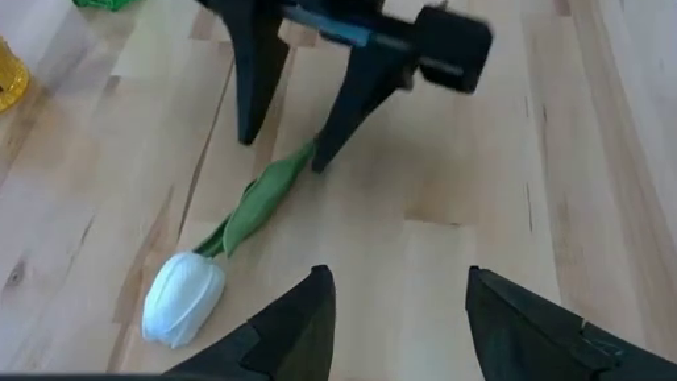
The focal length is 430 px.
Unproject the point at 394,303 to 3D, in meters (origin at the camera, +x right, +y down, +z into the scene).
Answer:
(0.031, 0.063, 0.232)

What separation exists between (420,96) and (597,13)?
0.185 metres

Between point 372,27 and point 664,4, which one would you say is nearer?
point 372,27

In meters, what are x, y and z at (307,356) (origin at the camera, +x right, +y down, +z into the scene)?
(-0.005, 0.029, 0.074)

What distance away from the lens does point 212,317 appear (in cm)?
23.1

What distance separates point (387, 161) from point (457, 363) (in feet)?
0.428

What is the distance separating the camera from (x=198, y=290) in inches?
8.48

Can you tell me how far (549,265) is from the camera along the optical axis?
0.240 m

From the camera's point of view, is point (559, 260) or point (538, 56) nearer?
point (559, 260)

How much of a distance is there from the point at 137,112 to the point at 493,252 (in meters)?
0.255

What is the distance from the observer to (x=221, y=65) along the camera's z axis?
1.078 feet

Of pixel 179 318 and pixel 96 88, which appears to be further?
pixel 96 88

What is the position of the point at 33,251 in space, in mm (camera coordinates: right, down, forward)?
(-176, 35, 254)

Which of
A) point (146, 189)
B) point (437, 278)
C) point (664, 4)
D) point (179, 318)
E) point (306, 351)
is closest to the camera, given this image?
point (306, 351)

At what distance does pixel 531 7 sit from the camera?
1.174 feet

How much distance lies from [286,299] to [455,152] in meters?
0.222

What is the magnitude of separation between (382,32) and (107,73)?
220 mm

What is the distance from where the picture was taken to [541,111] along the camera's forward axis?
0.983 ft

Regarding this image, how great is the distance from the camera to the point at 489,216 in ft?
0.845

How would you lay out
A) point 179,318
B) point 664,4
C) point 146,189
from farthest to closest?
point 664,4
point 146,189
point 179,318

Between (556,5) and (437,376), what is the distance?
1.058ft

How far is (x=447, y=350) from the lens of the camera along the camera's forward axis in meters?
0.218

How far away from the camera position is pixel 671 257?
0.787ft
